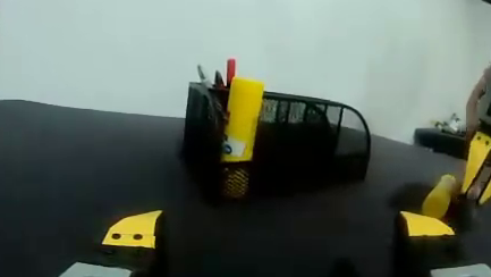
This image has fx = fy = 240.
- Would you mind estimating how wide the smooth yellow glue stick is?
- 1 inch
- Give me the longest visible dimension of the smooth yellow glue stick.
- 3 inches
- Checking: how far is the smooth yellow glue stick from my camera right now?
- 8 inches
